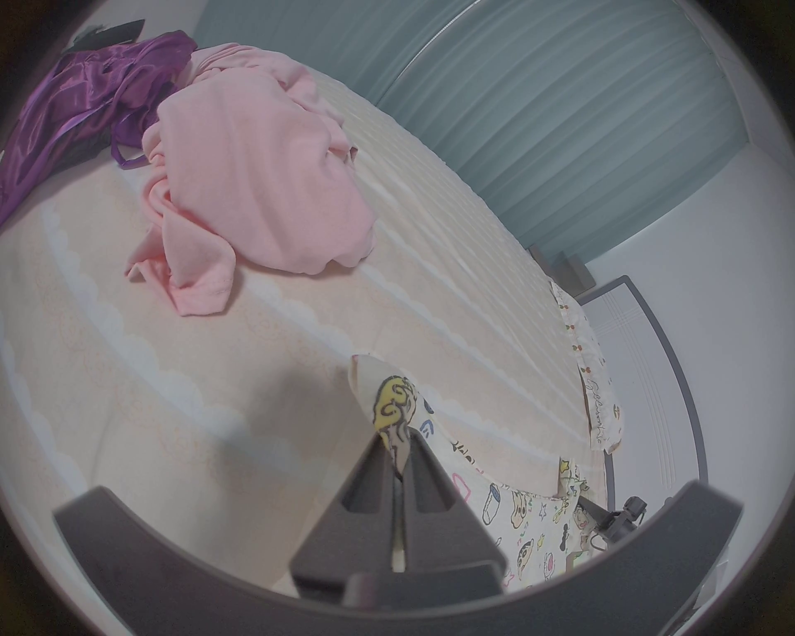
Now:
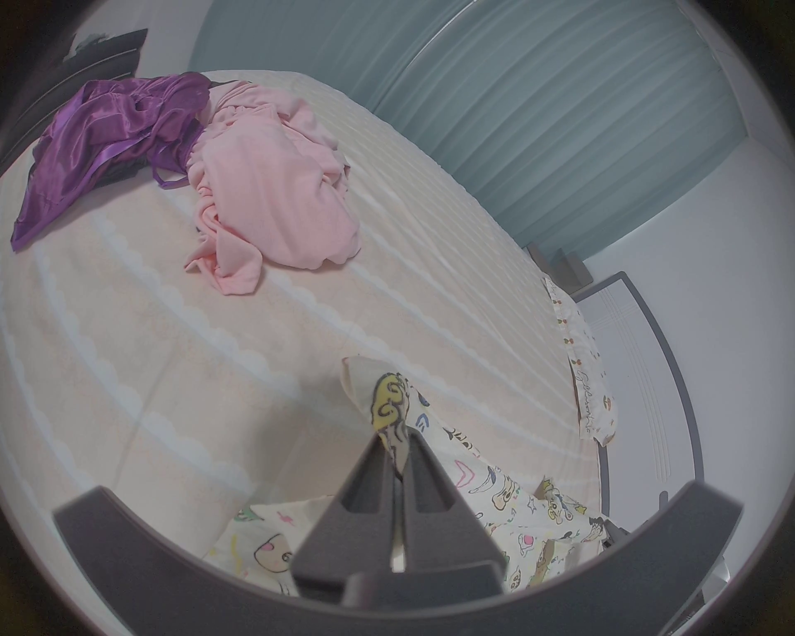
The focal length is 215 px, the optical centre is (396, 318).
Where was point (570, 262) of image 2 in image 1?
[572, 265]
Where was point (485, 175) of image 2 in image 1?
[488, 175]
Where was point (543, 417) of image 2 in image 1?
[563, 435]
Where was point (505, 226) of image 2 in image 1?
[507, 227]
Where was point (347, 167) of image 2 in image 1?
[354, 149]
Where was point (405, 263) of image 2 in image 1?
[425, 267]
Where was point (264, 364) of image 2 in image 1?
[244, 427]
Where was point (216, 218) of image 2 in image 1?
[167, 196]
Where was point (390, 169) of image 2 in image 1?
[398, 160]
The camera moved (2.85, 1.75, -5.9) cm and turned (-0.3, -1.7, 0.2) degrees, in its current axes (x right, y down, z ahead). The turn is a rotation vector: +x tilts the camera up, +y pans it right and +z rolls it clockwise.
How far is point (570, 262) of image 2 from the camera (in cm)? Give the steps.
Match in image 1: (572, 265)
Lens distortion: too large to triangulate
Estimated depth ~ 123.6 cm
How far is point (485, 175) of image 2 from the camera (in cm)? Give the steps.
Match in image 1: (488, 175)
Lens distortion: too large to triangulate
Estimated depth ~ 102.0 cm
